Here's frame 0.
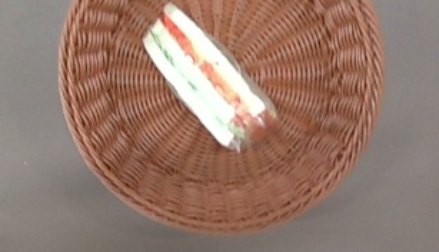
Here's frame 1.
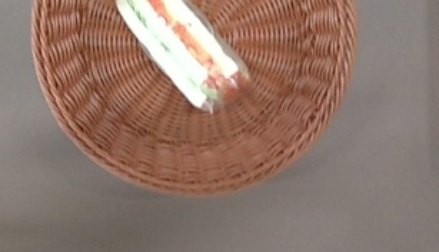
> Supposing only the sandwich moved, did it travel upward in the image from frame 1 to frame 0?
no
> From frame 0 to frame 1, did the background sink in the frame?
no
